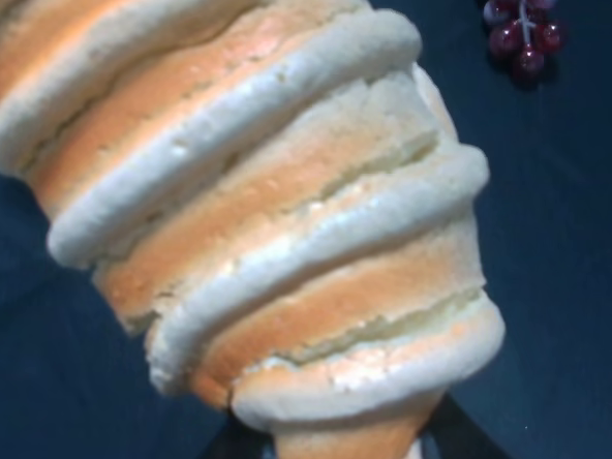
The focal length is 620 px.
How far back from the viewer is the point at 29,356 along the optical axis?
0.330 meters

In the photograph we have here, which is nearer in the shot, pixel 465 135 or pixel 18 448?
pixel 18 448

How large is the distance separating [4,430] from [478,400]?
10.00 inches

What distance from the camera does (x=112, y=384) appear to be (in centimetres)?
33.3

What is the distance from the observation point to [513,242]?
1.219ft

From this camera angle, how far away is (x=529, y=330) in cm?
36.5

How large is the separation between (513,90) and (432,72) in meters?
0.052

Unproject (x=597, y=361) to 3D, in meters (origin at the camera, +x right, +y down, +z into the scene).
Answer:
(0.170, 0.077, 0.368)

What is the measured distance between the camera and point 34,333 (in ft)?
1.088

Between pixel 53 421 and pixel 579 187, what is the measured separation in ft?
1.073

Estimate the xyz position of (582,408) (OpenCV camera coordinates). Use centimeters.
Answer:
(16.0, 10.3, 36.3)

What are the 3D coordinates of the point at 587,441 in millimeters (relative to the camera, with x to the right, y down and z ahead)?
(162, 122, 360)

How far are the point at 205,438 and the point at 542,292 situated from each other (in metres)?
0.210

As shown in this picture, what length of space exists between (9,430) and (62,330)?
56 mm

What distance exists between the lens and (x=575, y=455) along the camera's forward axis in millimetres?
358

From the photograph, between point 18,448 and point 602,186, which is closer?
point 18,448

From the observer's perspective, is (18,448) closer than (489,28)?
Yes

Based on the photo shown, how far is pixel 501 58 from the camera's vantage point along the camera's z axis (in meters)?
0.384

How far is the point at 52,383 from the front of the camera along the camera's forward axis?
0.329m

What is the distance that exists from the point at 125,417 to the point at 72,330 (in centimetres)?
5.4

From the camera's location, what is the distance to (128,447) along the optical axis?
329 millimetres
